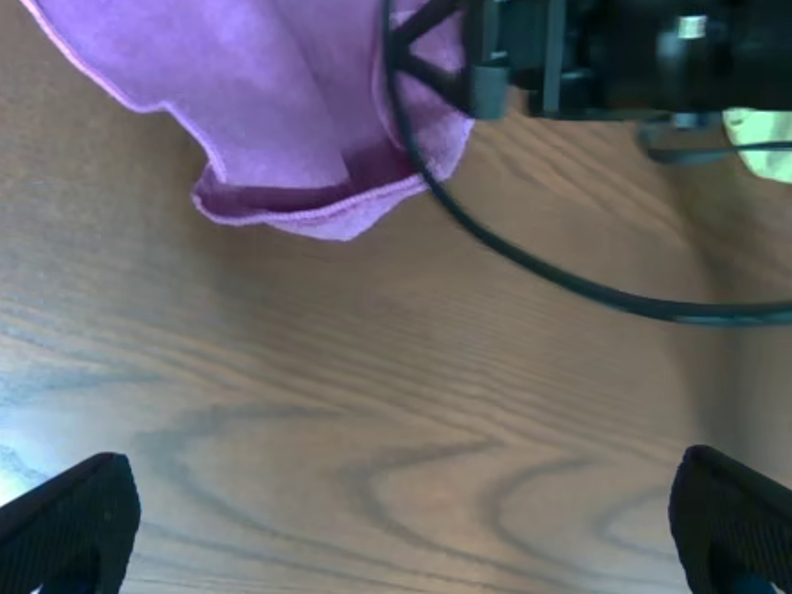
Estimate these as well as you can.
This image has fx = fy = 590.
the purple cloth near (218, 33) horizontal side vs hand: left
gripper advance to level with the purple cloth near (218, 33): 10.5 inches
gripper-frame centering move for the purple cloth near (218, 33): left by 3.7 inches / up by 1.9 inches
